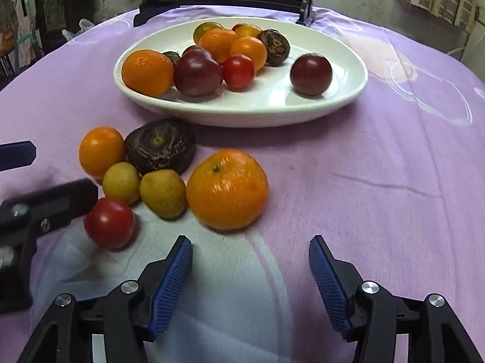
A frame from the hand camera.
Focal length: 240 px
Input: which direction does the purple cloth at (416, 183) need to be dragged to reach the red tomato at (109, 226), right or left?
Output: Left.
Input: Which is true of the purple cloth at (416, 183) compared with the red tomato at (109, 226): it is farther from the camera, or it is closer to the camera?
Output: Farther.
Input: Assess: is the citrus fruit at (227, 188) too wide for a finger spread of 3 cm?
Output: Yes.
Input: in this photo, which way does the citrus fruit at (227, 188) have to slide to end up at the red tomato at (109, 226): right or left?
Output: Left.
